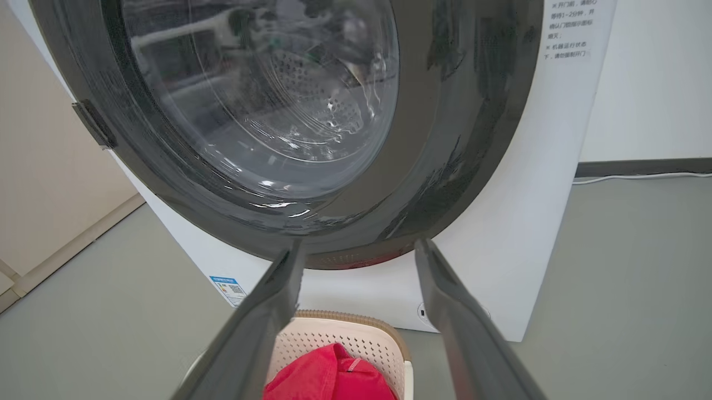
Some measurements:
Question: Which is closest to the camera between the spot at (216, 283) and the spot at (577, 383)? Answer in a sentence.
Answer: Of the spot at (216, 283) and the spot at (577, 383), the lower depth value goes to the spot at (577, 383).

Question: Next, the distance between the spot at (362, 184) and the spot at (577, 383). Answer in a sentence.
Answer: The Euclidean distance from the spot at (362, 184) to the spot at (577, 383) measures 16.2in.

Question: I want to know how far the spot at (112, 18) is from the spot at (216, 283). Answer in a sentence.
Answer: The 3D distance between the spot at (112, 18) and the spot at (216, 283) comes to 17.5in.

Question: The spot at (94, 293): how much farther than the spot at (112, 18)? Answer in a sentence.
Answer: From the camera, the spot at (94, 293) is more distant than the spot at (112, 18) by 20.2in.

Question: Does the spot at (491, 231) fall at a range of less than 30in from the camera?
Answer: Yes.

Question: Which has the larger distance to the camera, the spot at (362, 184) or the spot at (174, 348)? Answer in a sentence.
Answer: Comparing the spot at (174, 348) and the spot at (362, 184), the more distant object is the spot at (174, 348).

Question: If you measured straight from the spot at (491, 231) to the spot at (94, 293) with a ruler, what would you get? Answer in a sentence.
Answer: The straight-line distance between the spot at (491, 231) and the spot at (94, 293) is 41.3in.

